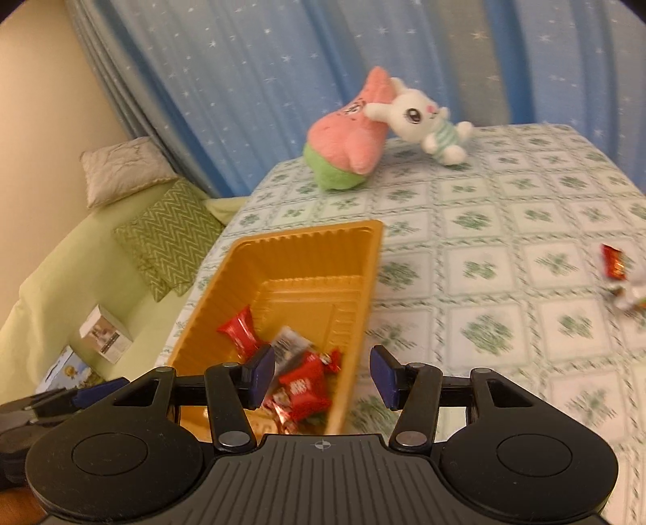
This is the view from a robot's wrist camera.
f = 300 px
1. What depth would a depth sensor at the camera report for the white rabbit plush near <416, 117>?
434 mm
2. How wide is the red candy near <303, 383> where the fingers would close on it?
36 mm
